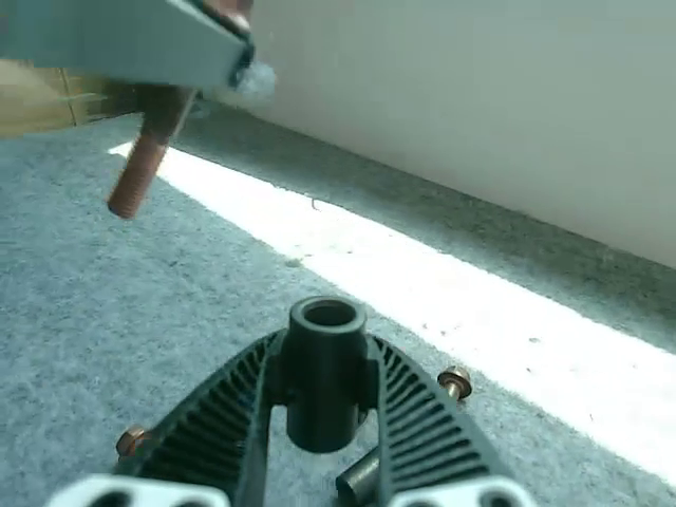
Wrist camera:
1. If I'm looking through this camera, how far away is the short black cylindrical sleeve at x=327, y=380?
114 mm.
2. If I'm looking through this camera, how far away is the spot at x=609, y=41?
385 mm.
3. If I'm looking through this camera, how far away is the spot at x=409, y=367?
109 mm.
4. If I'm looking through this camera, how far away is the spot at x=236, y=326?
323 mm.
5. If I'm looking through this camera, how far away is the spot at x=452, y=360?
310 mm.
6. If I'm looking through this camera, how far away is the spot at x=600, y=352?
326 mm.
